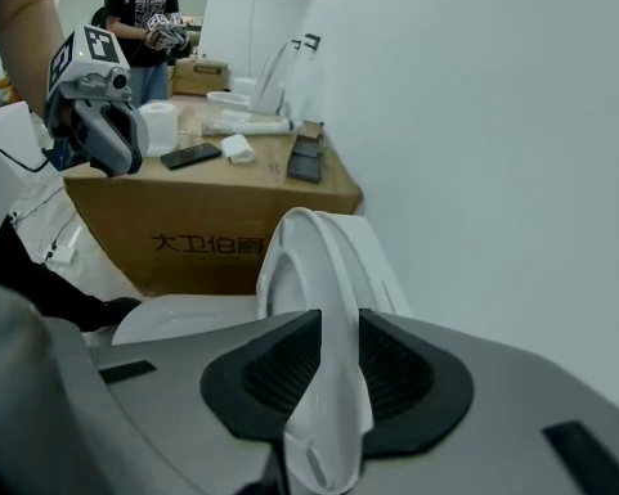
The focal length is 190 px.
point (251, 80) behind the cardboard box seen at (210, 235) (depth)	164 centimeters
distance from camera to the bowl seen at (171, 320)	49 centimeters
point (306, 323) z distance from camera	10 centimeters
point (399, 124) camera distance	37 centimeters
